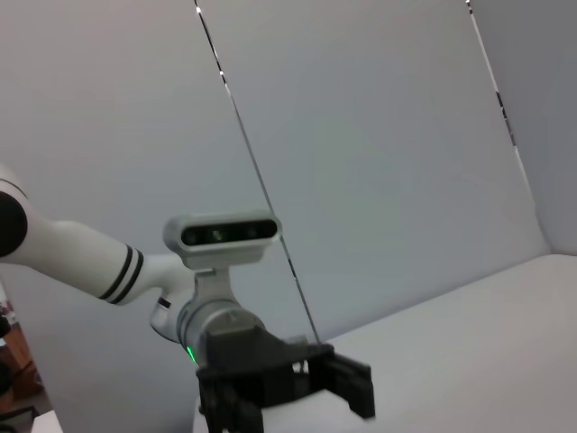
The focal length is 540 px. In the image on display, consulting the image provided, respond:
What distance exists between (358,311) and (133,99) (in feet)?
1.545

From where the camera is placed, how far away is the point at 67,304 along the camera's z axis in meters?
0.795

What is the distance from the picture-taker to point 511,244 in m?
0.891

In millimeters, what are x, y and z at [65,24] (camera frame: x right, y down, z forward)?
(-329, -277, 792)

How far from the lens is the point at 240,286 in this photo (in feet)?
2.754

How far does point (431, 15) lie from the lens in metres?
0.863

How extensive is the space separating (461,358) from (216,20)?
0.584 m

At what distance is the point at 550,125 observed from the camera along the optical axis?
0.783 meters

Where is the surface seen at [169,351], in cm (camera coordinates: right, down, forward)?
(-18.7, 19.9, 81.7)

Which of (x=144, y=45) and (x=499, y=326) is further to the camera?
(x=144, y=45)

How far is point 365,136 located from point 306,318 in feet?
0.988

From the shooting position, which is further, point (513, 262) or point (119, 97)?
point (513, 262)

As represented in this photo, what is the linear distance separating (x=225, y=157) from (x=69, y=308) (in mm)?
315

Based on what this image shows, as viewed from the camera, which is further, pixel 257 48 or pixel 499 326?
pixel 257 48

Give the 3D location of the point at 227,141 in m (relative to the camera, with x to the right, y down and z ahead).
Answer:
(-0.101, -0.116, 0.828)

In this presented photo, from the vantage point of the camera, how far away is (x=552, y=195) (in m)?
0.836

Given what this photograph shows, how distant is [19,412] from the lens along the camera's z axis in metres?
3.058

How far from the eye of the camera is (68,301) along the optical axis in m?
0.795

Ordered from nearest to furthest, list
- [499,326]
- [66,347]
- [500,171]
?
1. [499,326]
2. [66,347]
3. [500,171]

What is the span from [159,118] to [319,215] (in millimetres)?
283

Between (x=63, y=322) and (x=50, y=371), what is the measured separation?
7.3 centimetres

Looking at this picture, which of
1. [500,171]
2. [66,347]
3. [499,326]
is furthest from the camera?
[500,171]

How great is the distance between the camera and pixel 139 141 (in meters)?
0.808
